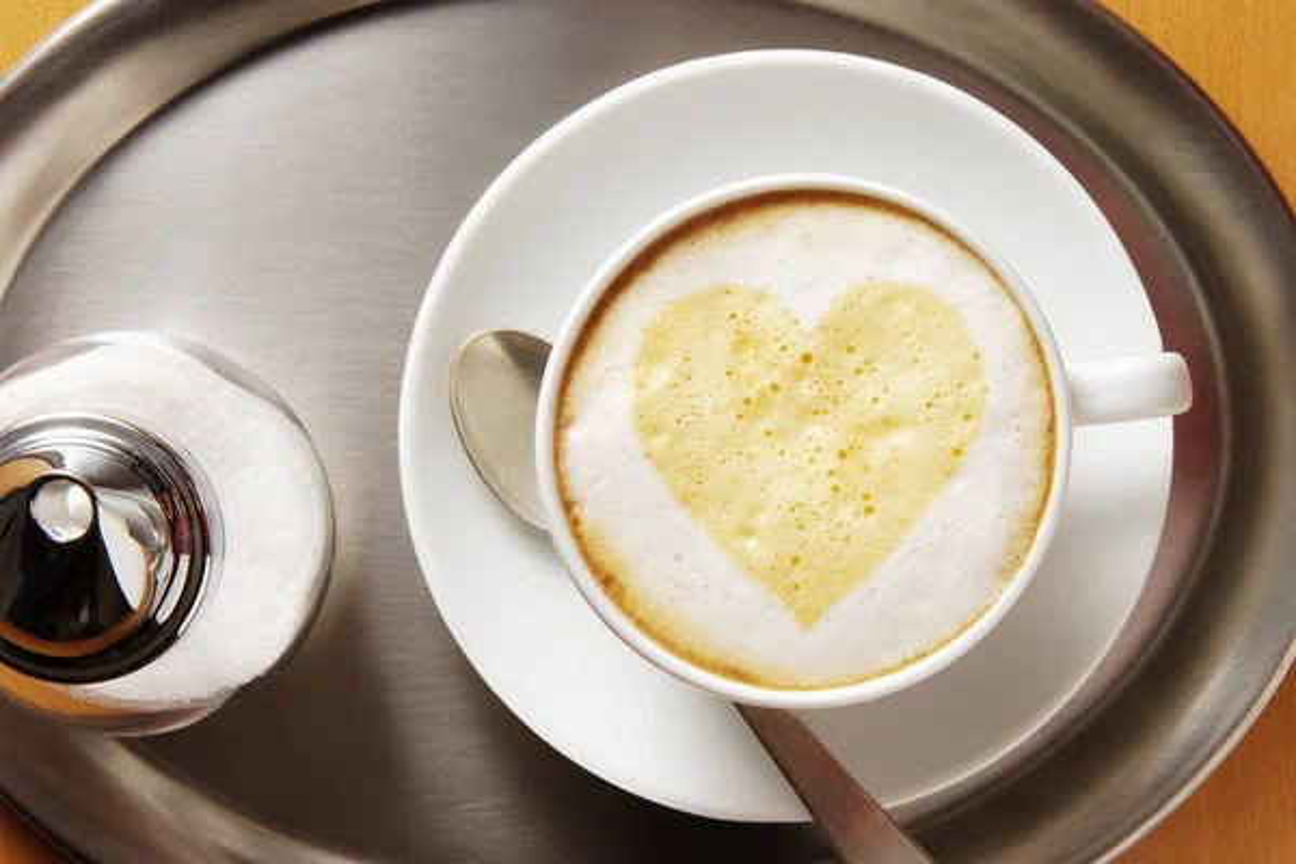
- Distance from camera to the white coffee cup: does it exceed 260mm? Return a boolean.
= true
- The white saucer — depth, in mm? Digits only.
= 407
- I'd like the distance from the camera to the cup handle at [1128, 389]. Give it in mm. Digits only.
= 380
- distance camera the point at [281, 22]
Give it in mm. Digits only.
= 455
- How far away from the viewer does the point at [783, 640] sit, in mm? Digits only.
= 381
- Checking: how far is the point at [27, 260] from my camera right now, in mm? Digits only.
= 453
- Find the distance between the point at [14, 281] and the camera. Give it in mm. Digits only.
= 452
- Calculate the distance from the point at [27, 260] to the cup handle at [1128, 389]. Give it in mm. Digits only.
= 240
